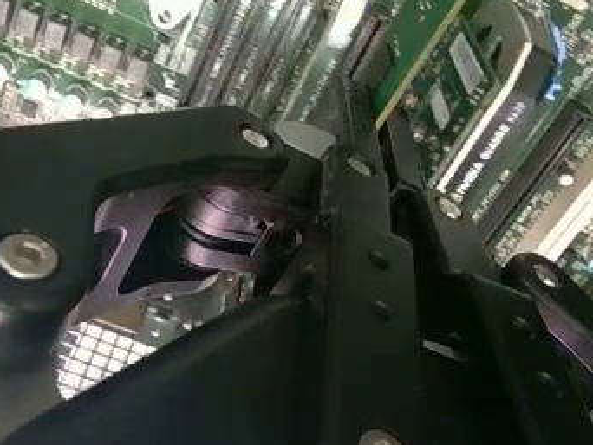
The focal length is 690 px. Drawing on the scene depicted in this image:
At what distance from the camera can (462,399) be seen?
0.090 m

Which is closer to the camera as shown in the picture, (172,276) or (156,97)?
(172,276)

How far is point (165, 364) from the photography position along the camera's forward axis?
0.246ft

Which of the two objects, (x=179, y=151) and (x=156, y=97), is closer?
(x=179, y=151)

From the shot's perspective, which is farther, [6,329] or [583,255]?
[583,255]

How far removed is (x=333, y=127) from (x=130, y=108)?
0.137m

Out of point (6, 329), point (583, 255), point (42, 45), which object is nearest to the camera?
point (6, 329)

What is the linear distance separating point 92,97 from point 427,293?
0.186 meters

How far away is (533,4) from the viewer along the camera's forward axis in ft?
0.744

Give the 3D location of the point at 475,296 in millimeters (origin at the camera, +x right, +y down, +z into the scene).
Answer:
(26, 11, 100)

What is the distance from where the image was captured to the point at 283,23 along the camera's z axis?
0.236 metres

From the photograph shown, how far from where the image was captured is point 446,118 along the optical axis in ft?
0.634

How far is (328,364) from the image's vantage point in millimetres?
75

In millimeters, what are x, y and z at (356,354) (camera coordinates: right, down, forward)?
(7, 14, 78)

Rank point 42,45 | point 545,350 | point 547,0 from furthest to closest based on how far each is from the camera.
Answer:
1. point 42,45
2. point 547,0
3. point 545,350

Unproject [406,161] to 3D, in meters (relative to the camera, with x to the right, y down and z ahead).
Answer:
(0.023, -0.013, 0.142)

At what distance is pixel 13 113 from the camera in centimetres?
26.6

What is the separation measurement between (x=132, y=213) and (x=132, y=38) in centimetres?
16.5

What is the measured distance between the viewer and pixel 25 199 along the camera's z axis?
0.264 ft

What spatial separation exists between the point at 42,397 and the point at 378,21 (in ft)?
0.625

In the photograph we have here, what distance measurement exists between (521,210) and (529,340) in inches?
7.23

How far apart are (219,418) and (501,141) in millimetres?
134

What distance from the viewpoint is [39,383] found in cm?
7.4
